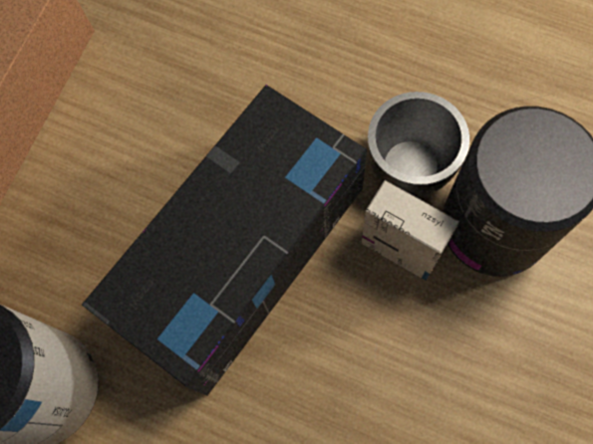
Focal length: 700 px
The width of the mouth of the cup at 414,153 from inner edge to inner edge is 0.056 metres.
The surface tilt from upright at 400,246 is 0 degrees.
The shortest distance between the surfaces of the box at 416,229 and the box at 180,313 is 0.020 metres.
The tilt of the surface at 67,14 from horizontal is 90 degrees.
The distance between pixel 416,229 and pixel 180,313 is 0.143 metres.
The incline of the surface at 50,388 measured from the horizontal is 90 degrees.
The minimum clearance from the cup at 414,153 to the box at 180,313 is 0.006 metres.
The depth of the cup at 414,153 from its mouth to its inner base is 0.048 metres.
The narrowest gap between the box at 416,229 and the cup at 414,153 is 0.012 metres.
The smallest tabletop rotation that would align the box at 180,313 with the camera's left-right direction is 53 degrees.
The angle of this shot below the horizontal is 72 degrees.
